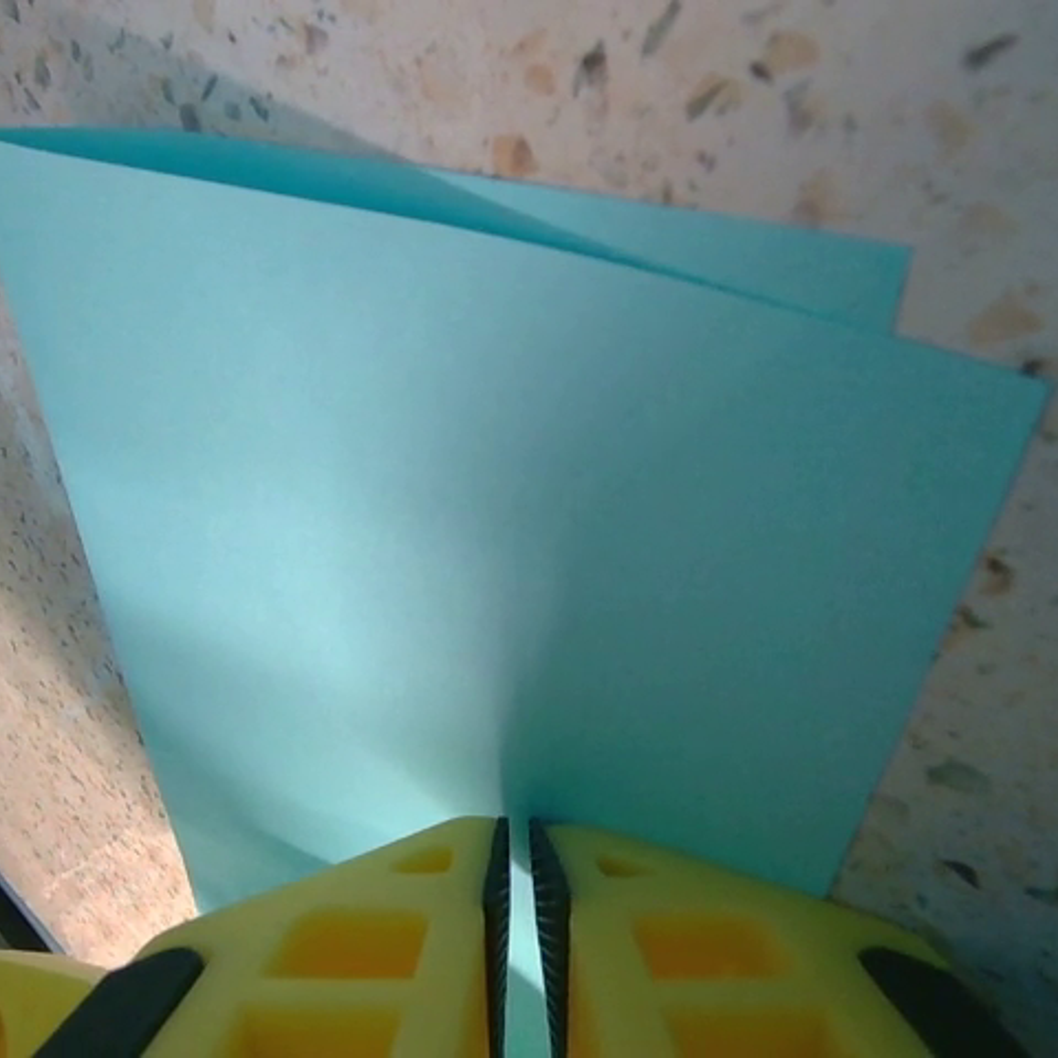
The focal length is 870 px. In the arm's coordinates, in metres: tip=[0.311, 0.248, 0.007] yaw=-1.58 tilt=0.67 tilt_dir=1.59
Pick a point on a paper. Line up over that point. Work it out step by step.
Paper: at (470, 519)
Going straight down, the gripper lands at: (537, 847)
Offset right in the picture: about -0.006 m
Offset up in the picture: about 0.039 m
Picture right, in the arm's axes = (cos(yaw), sin(yaw)) = (cos(-1.58), sin(-1.58)) = (-0.009, -1.000)
Picture up, in the arm's axes = (-sin(yaw), cos(yaw)) = (1.000, -0.009)
Move = offset right * picture right + offset up * picture up = -0.006 * (-0.009, -1.000) + 0.039 * (1.000, -0.009) = (0.039, 0.006) m
New position = tip + move = (0.311, 0.248) + (0.039, 0.006) = (0.350, 0.254) m
Length of the move = sqrt(0.039^2 + 0.006^2) = 0.039 m
Lined up before the move (within 0.02 m)? 0.039 >= 0.02, so no
